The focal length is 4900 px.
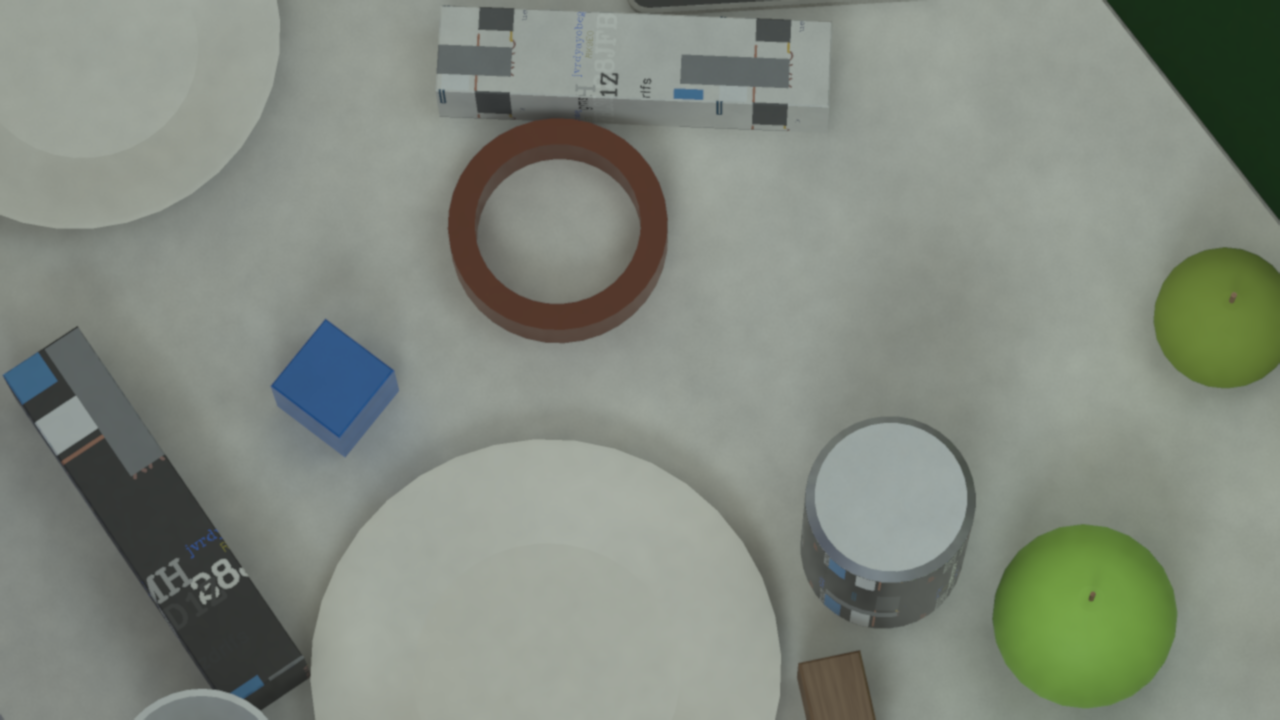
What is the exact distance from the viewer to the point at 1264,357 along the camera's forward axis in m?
2.203

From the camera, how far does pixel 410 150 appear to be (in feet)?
7.479

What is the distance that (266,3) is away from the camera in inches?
89.55

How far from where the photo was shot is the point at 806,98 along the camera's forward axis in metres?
2.241

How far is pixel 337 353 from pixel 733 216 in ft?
0.652

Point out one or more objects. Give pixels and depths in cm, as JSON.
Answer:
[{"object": "can", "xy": [886, 521], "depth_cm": 212.0}, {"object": "box", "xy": [634, 68], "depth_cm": 224.5}]

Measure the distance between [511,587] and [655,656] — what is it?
0.073 m

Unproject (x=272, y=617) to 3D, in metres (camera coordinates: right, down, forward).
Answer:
(-0.163, 0.114, 2.179)

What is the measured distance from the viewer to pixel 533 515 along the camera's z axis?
2.226m

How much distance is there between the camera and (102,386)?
220.6 cm

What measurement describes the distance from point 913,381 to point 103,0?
0.419m

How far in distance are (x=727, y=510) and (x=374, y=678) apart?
0.178m

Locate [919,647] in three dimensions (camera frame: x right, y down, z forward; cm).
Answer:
(12.6, 13.0, 221.8)

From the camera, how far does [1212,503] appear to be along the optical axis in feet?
7.326

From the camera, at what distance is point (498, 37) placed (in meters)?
2.250
